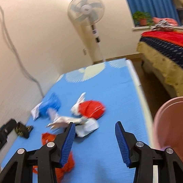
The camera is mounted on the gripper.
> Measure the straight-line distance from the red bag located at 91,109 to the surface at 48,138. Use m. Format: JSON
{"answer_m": 0.144}
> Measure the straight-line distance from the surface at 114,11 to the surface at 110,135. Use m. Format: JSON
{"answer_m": 1.593}
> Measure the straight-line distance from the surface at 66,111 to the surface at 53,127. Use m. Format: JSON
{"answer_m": 0.124}
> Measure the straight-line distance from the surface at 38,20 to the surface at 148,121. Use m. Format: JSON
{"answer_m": 0.807}
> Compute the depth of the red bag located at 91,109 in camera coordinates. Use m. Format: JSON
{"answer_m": 0.294}
